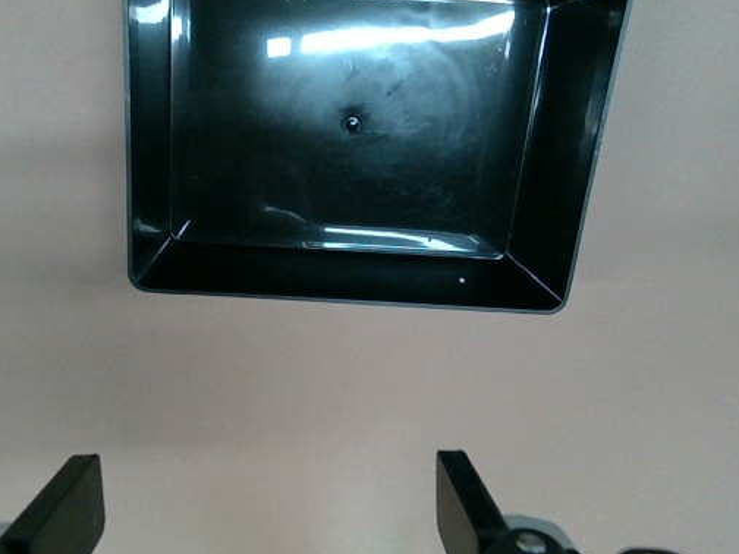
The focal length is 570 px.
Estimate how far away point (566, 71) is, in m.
0.429
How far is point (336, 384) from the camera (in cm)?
54.0
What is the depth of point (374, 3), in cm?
44.3
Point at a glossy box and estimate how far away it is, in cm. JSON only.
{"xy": [150, 122], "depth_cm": 42.1}
